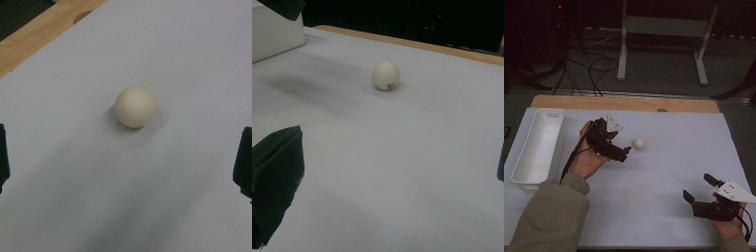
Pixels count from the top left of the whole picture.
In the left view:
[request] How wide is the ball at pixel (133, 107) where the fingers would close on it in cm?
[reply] approximately 4.1 centimetres
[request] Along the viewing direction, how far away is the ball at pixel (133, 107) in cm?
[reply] approximately 20.9 centimetres
